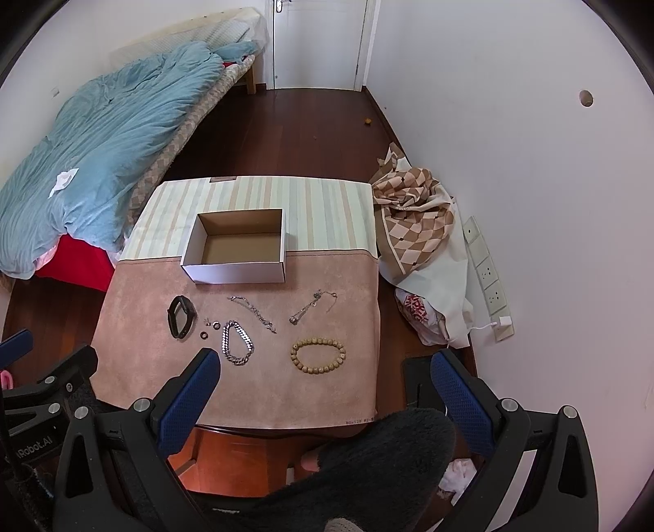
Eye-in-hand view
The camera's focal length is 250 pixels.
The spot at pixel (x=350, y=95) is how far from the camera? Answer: Roughly 193.6 centimeters from the viewpoint.
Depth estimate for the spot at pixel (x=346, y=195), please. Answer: It's roughly 58.6 centimeters from the lens.
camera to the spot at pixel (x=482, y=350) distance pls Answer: I'd estimate 73.2 centimeters.
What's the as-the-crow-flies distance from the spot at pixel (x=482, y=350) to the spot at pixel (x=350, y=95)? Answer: Looks like 234.0 centimeters.
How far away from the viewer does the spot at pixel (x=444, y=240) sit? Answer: Roughly 82.4 centimeters from the viewpoint.
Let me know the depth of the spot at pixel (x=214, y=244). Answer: I'd estimate 48.9 centimeters.
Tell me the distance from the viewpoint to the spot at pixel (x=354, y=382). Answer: Maybe 38.5 centimeters.
